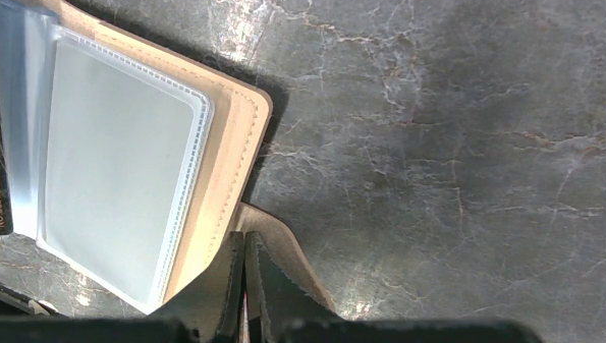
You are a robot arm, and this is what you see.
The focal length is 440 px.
farthest of the point at <80, 220> and the point at <224, 136> ... point at <80, 220>
estimated depth of the point at <155, 39> (meters) ... 0.132
the point at <121, 105> depth (meters) ... 0.134
depth reading for the point at <178, 108> (meters) ... 0.130
distance camera to the point at <129, 132> (meters) ... 0.137
the point at <467, 77> z distance from camera (meters) ... 0.117
